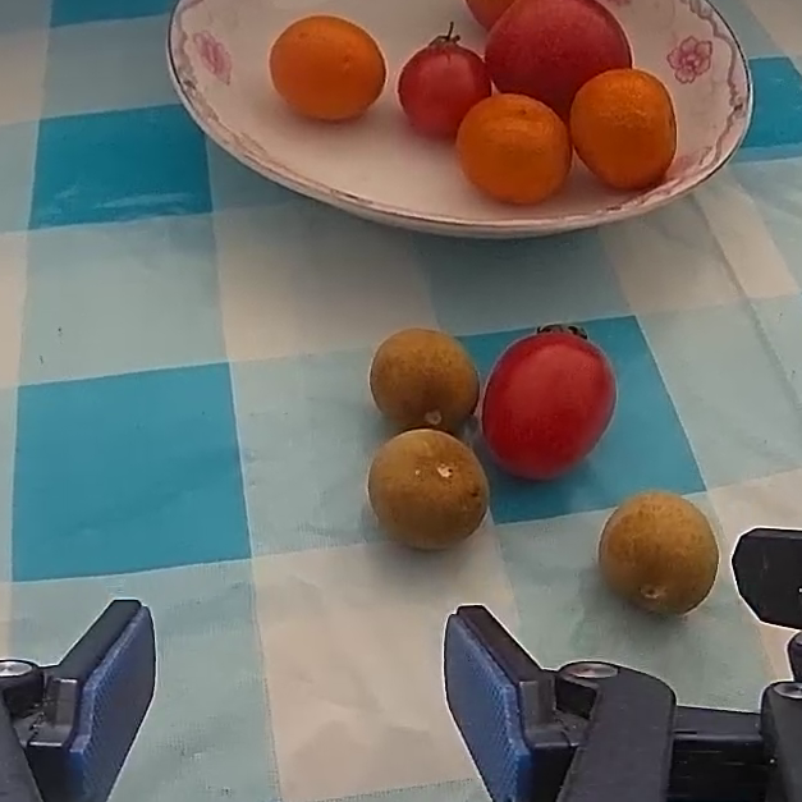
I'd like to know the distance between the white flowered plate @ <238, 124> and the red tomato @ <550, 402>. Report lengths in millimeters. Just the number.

127

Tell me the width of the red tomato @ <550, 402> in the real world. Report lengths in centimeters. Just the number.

3.8

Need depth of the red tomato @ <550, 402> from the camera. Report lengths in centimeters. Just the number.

21.4

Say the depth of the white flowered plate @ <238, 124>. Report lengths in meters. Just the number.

0.274

